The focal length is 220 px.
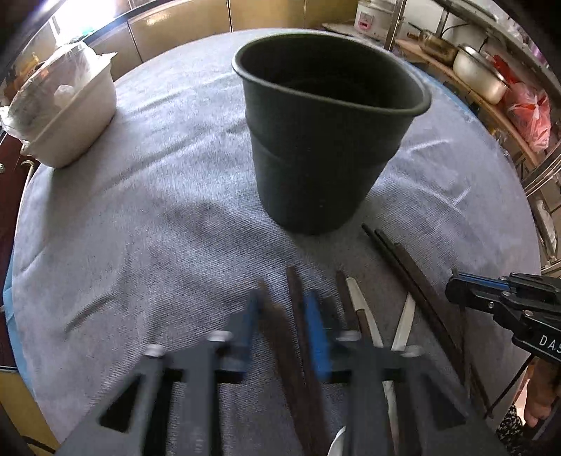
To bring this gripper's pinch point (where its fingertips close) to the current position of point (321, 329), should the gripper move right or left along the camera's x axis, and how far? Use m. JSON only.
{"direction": "right", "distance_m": 0.018}

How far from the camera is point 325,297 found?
0.438 ft

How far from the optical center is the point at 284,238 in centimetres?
14.6

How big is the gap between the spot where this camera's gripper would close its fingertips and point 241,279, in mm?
28

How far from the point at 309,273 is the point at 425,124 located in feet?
0.801

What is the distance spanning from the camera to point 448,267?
13.9cm

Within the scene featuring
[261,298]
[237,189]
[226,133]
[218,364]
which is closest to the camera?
[218,364]

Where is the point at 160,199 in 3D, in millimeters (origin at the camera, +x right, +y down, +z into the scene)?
(-100, -34, 157)

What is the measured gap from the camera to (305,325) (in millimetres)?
126

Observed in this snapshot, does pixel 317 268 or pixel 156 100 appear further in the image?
pixel 156 100

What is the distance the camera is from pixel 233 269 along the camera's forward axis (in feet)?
0.457

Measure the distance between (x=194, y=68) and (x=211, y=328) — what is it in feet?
1.183

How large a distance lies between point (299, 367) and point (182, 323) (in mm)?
82

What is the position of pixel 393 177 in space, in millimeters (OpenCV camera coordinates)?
(101, -56, 166)

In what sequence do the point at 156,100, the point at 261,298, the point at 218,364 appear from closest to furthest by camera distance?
the point at 218,364, the point at 261,298, the point at 156,100

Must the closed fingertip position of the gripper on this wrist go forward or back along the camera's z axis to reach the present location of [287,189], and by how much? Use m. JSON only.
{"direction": "back", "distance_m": 0.023}

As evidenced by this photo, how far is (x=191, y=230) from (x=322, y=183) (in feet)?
0.335

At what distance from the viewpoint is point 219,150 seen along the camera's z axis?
173 millimetres

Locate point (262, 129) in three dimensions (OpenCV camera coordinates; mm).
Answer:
(-7, -44, 77)

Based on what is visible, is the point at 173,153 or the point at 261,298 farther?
the point at 173,153

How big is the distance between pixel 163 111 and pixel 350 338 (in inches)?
11.40

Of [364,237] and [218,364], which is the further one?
[364,237]

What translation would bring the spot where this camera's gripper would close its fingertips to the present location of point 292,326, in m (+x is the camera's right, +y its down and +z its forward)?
(0.008, 0.019, -0.003)

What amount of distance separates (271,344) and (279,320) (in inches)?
0.63

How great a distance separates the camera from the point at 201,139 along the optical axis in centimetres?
17.9

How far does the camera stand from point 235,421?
0.342 feet

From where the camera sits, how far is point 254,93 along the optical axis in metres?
0.062
